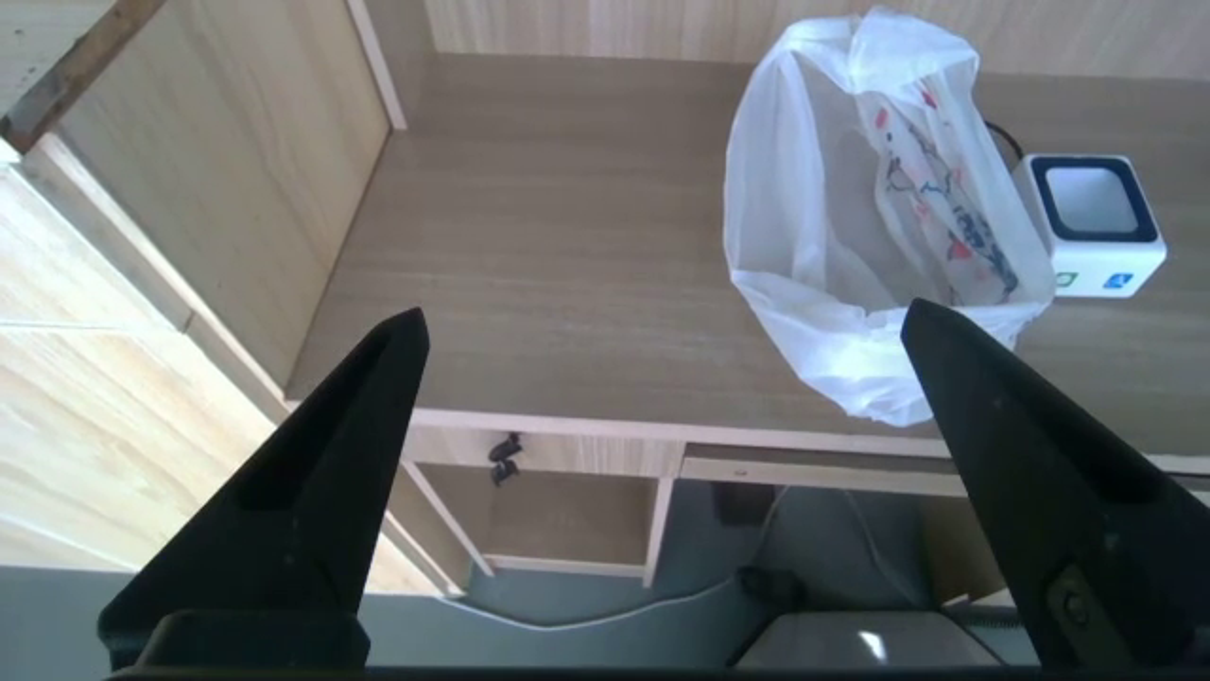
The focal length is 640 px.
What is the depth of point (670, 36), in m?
0.676
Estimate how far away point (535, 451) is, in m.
0.539
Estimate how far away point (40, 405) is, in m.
0.472
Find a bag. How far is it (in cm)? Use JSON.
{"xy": [876, 220], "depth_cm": 52.9}
